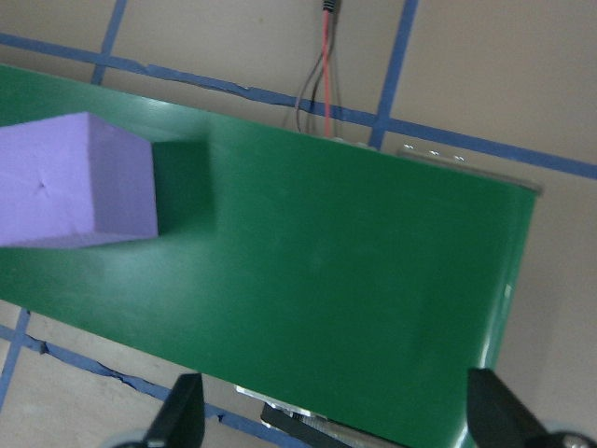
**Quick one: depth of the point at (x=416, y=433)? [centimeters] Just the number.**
23

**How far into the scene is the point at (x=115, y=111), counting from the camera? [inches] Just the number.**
11

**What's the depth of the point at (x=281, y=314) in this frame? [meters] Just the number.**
0.25

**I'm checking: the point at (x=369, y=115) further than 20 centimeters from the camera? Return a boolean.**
True

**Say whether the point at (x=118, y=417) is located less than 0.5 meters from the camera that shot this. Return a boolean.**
True

